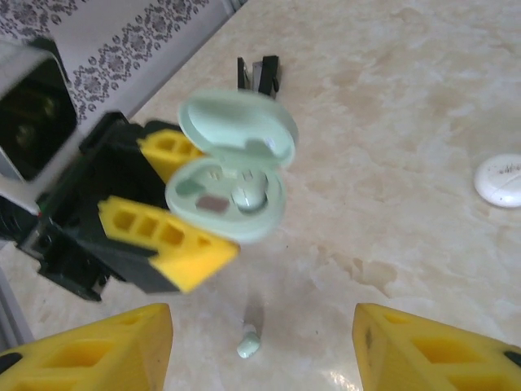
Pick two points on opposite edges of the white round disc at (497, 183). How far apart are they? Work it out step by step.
Actual span ≈ 4.5 cm
Edges: (497, 155), (497, 205)
Span in the image = 205 - 155 = 50 px
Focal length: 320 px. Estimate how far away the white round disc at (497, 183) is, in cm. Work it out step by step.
Depth = focal length × actual span / span in the image = 320 × 4.5 / 50 = 28.8 cm
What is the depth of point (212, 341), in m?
0.302
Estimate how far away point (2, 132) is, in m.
0.114
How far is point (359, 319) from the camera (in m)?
0.088
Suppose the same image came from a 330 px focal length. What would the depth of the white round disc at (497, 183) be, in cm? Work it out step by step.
Depth = focal length × actual span / span in the image = 330 × 4.5 / 50 = 29.7 cm
